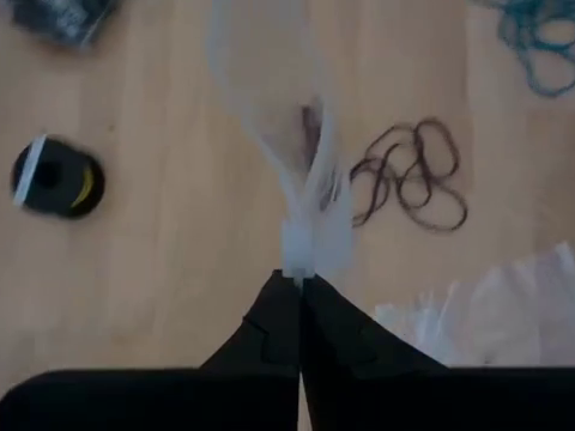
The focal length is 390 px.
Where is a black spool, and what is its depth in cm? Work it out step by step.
Pixel: (66, 183)
Edge pixels: (47, 214), (69, 145)
Apparent span = sqrt((69 - 47)**2 + (214 - 145)**2) = 72 px
Real span ~ 5.9 cm
Depth = focal length * real span / apparent span = 390 * 5.9 / 72 = 32.0 cm
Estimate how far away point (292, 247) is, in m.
0.102
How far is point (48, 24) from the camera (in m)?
0.342
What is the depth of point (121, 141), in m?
0.350
